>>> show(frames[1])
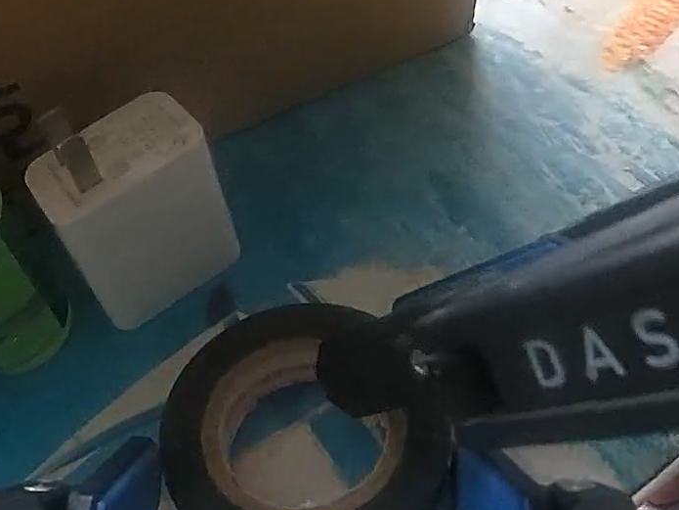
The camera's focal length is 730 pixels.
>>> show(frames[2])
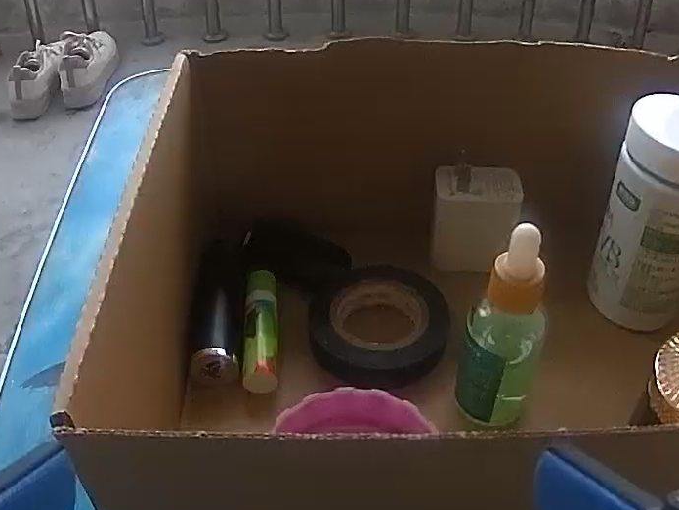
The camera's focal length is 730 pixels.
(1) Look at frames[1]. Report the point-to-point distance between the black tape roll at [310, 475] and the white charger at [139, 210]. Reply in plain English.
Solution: The 3D distance between the black tape roll at [310, 475] and the white charger at [139, 210] comes to 7 centimetres.
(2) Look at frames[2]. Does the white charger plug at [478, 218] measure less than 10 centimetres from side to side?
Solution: Yes
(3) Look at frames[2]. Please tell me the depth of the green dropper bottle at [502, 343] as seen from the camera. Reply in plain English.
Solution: The range from the camera to the green dropper bottle at [502, 343] is 27 centimetres.
